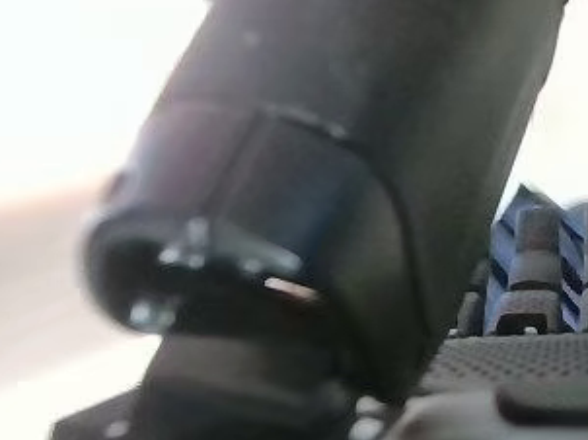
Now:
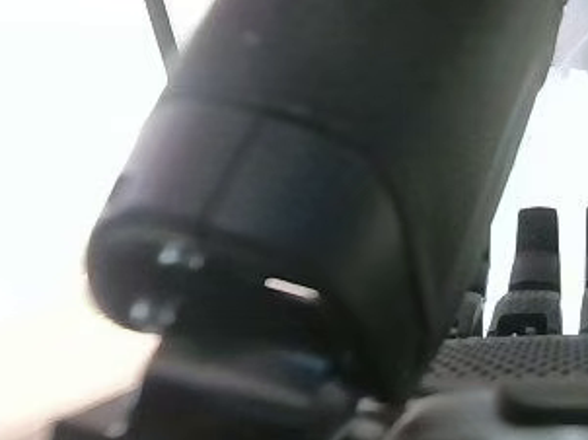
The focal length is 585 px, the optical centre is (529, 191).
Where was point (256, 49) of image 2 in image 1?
on the gripper
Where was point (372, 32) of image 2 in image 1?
on the gripper
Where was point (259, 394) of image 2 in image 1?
on the gripper
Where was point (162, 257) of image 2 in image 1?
on the gripper
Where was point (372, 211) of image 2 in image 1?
on the gripper
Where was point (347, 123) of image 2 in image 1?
on the gripper
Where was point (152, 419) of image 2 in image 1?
on the gripper
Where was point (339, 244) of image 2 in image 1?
on the gripper
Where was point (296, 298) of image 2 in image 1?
on the gripper
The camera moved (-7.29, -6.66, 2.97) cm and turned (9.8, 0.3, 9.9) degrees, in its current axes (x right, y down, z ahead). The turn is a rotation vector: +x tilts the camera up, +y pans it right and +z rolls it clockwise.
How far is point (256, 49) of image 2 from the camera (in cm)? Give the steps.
Same point in image 1: it moves with the camera, so can't triangulate
Depth by eye ≈ 5.3 cm
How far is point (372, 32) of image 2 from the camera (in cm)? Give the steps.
Same point in image 1: it moves with the camera, so can't triangulate
Depth by eye ≈ 5.5 cm
